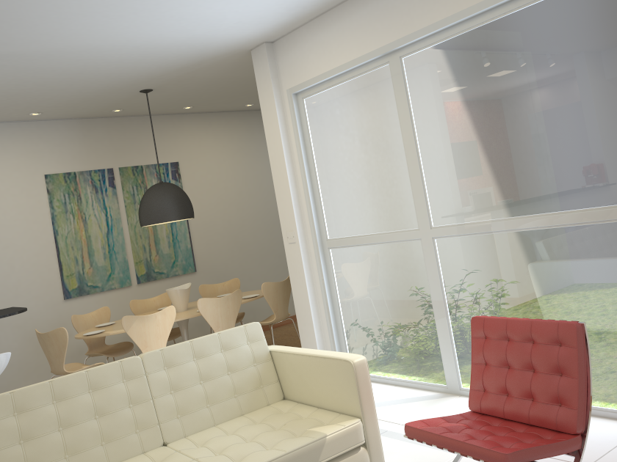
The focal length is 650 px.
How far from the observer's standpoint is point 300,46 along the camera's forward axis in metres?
5.72

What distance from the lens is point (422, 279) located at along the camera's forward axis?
507 cm

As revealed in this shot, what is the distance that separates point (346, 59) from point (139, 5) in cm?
169

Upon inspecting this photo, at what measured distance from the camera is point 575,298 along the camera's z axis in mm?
4036

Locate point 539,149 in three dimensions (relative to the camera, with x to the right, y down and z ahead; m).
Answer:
(1.46, -0.51, 4.06)

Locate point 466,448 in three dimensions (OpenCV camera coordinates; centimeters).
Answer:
(71, 97, 297)

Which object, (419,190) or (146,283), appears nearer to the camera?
(419,190)

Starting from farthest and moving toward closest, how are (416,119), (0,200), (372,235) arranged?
(0,200), (372,235), (416,119)

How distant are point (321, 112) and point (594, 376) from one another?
3.07 m

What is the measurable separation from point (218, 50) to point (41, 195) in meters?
3.13

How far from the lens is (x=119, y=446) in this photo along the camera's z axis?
3.44m

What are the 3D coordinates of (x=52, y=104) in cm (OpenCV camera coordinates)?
(-280, -139, 711)

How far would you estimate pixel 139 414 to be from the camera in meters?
3.55

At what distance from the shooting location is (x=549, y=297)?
4.19m

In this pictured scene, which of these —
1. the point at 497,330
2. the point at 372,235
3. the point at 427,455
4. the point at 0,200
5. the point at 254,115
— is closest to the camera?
the point at 497,330

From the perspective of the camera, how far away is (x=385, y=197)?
5249 millimetres

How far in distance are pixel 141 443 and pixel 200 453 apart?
365 mm

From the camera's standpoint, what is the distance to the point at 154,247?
8.50 m

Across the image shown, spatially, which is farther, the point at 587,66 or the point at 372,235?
the point at 372,235

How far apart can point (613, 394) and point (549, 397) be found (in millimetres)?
1076

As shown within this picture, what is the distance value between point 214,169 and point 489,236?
17.6 feet

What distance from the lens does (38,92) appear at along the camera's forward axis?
6507 mm

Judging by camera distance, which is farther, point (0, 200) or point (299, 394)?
point (0, 200)
